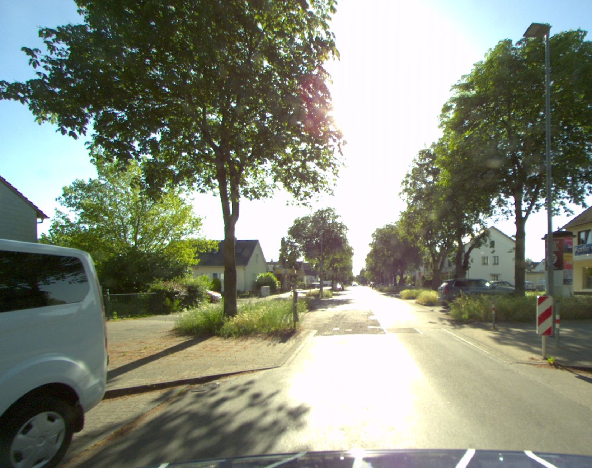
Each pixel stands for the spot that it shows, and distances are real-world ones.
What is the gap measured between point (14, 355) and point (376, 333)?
30.1ft

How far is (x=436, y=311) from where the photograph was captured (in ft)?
56.3

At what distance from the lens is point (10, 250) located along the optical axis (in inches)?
842

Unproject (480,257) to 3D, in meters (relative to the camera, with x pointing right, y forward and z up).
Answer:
(30.24, 48.55, -3.42)

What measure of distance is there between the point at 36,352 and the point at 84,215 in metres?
21.0

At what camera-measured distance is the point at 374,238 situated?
167 feet

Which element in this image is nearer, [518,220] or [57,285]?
[57,285]

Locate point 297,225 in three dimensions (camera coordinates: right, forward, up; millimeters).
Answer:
(630, 39718, 819)

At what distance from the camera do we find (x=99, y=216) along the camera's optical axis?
74.4 ft

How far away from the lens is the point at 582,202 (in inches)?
457

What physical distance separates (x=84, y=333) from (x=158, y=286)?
1510cm

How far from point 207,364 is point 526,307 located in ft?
36.0

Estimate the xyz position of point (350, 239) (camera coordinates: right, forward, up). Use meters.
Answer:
(7.08, 40.63, -0.73)

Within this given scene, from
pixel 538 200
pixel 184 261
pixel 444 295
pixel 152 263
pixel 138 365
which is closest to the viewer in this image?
pixel 138 365

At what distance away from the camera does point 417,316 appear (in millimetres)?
14926

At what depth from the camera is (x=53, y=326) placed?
331 centimetres

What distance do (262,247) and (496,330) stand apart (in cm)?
3724

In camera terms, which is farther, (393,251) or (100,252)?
(393,251)

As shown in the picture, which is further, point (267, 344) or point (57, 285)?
point (267, 344)

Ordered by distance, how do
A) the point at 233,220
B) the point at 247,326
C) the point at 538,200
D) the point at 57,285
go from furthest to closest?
the point at 538,200 → the point at 233,220 → the point at 247,326 → the point at 57,285

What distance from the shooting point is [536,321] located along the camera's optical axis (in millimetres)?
5261

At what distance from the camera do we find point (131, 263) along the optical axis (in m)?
21.9

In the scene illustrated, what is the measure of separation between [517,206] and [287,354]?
1207 cm
